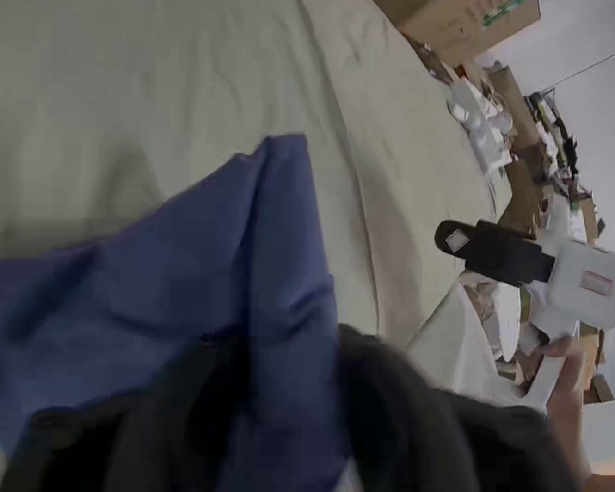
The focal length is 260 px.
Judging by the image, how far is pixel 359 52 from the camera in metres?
0.348

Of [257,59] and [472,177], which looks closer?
[257,59]

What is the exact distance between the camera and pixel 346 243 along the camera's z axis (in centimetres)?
23.6

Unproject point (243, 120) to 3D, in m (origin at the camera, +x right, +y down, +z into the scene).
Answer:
(-0.052, -0.104, 0.198)

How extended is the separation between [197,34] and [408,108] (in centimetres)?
35.5

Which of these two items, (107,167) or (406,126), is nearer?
(107,167)

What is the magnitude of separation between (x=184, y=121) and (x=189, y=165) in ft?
0.124

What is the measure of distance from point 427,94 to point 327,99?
370 mm

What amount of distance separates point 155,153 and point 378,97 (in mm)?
322

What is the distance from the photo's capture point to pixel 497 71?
1066mm

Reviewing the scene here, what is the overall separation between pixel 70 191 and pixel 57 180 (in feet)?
0.043

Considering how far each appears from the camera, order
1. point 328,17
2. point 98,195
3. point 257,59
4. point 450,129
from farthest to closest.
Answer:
1. point 450,129
2. point 328,17
3. point 257,59
4. point 98,195

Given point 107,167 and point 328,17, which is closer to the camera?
point 107,167

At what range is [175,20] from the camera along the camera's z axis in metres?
0.172

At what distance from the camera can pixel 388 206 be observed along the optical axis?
286 mm

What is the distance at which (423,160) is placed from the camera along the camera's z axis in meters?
0.372

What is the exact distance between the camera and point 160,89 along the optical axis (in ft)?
0.522

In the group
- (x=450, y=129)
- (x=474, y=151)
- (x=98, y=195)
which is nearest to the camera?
(x=98, y=195)

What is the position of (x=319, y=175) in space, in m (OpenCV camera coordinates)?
(0.011, -0.064, 0.234)

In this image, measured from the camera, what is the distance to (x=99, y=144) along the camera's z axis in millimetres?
130

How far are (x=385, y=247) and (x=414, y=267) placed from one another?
56mm

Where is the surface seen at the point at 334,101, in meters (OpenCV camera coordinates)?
(0.033, -0.165, 0.272)

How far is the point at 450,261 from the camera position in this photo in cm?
35.9
